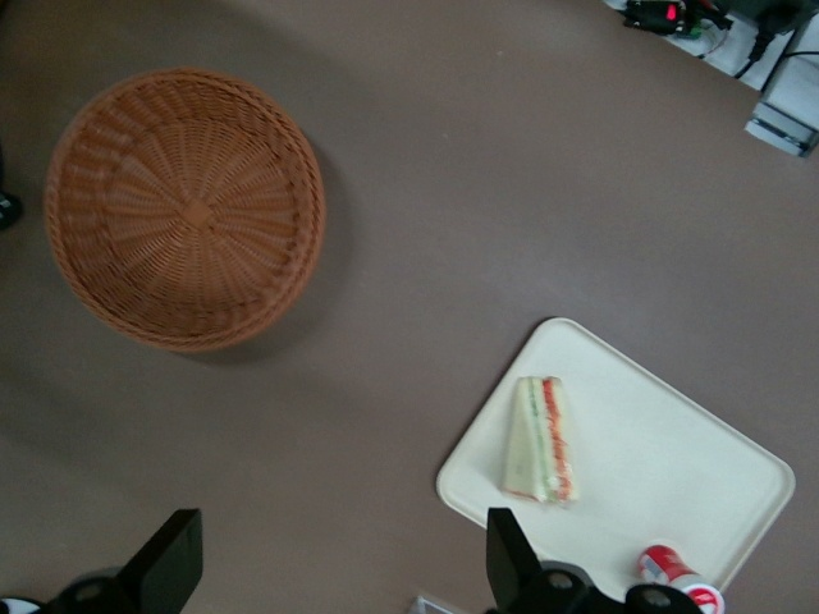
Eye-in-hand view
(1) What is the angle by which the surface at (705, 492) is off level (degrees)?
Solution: 0
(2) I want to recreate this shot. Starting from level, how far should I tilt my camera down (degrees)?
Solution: 87
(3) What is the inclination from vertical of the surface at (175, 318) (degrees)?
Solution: 40
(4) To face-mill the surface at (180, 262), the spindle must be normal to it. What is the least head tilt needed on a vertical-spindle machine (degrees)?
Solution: 2
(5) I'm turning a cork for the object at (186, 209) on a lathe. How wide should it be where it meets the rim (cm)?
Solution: 27.2
